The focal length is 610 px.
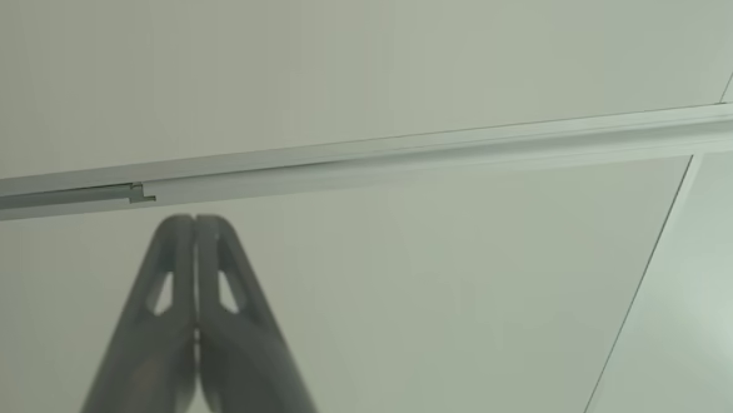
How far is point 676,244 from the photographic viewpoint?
1.042m

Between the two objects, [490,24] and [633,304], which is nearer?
[490,24]

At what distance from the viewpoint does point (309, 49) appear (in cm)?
67.8

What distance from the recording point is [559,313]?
1.076 m

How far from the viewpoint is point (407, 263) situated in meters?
0.924

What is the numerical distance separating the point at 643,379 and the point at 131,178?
3.219 feet

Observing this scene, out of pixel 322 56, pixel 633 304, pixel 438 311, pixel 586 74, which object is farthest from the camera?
pixel 633 304

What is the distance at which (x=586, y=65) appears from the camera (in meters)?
0.801

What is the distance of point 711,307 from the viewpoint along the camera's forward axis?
1.158 meters

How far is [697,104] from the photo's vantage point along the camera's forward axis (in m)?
0.886

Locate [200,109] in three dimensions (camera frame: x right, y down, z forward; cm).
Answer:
(-18.7, -11.2, 68.0)

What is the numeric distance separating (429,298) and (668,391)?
570 millimetres

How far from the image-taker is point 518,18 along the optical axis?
73.6cm

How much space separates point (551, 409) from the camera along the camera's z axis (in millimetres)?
1234

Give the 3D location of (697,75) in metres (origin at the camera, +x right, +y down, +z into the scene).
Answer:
(0.392, -0.161, 0.857)

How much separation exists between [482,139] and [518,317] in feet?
1.183

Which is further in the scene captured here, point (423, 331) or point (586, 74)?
point (423, 331)

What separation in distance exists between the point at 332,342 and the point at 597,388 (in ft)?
1.708

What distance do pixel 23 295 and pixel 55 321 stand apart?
2.51 inches

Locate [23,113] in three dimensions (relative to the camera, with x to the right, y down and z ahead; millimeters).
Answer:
(-372, -103, 606)

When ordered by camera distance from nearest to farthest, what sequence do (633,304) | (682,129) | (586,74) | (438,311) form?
(586,74) < (682,129) < (438,311) < (633,304)

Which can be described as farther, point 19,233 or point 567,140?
point 567,140

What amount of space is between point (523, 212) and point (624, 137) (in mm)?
154
